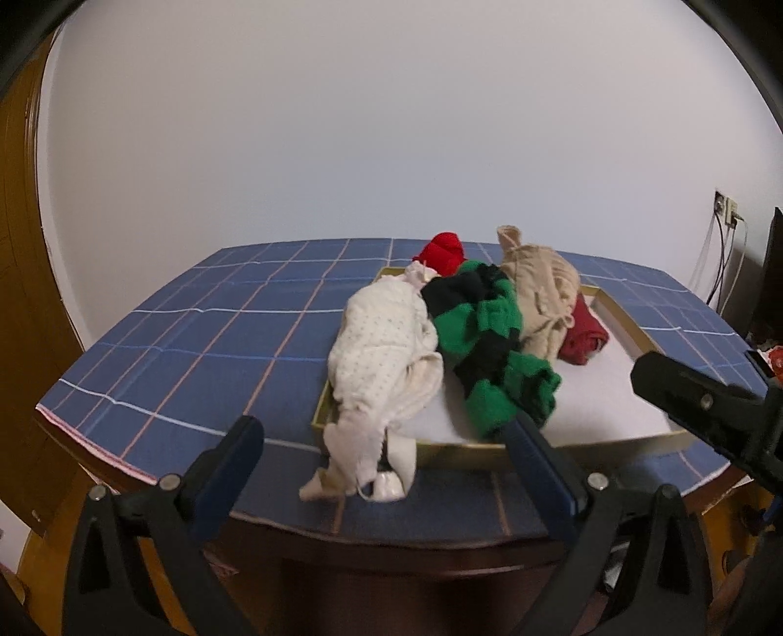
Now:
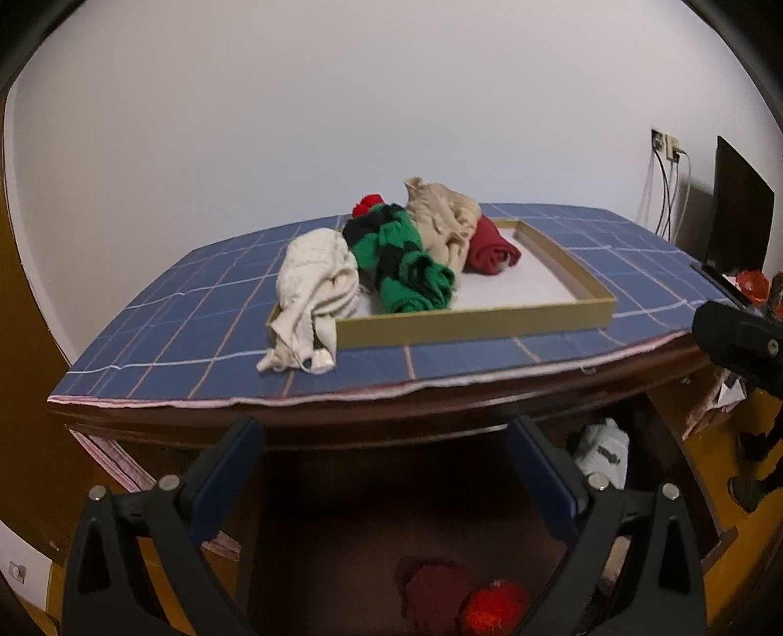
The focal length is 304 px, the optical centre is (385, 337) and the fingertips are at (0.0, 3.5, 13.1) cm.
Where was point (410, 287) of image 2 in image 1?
[517, 403]
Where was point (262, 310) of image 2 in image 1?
[297, 369]
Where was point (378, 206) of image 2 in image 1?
[470, 261]
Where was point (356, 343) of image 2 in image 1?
[433, 465]
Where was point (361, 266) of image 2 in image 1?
[444, 346]
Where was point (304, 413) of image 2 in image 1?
[360, 556]
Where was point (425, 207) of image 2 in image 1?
[529, 275]
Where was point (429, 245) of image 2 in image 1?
[529, 329]
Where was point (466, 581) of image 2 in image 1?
out of view
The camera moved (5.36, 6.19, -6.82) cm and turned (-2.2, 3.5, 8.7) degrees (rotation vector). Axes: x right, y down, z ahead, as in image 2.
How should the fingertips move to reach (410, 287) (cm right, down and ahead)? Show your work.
Match in image 1: (517, 403)
Lens distortion: too large to triangulate
Depth by eye: about 24.4 cm
Right of the camera = (x - centre x) * depth / focal length = (410 - 385) * 24.4 / 304 = 2.0 cm
Down from the camera = (y - centre y) * depth / focal length = (287 - 337) * 24.4 / 304 = -4.0 cm
From the fingertips = (right, down, depth) - fingertips = (2.0, -4.0, 24.4) - (0.0, 3.5, 13.1) = (2.0, -7.5, 11.3) cm
Is that point where the fingertips would close? no
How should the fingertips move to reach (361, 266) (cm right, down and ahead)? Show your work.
Match in image 1: (444, 346)
Lens distortion: small
With the camera's turn undone = (444, 346) rotated by (2.2, -3.5, -8.7) degrees = (425, 327)
Shift in x = 425 - 361 = 64 px
Pixels from centre = 425 - 385 = 40 px
Depth = (focal length * move right - pixels from centre * move ahead) / shift = (304 * 5.36 - 40 * (-6.82)) / 64 = (1629.44 - (-272.8)) / 64 = 1902.24 / 64 = 29.7 cm
Right of the camera = (x - centre x) * depth / focal length = (361 - 385) * 29.7 / 304 = -2.3 cm
Down from the camera = (y - centre y) * depth / focal length = (266 - 337) * 29.7 / 304 = -6.9 cm
From the fingertips = (right, down, depth) - fingertips = (-2.3, -6.9, 29.7) - (0.0, 3.5, 13.1) = (-2.3, -10.4, 16.6) cm
Is that point where the fingertips would close? no
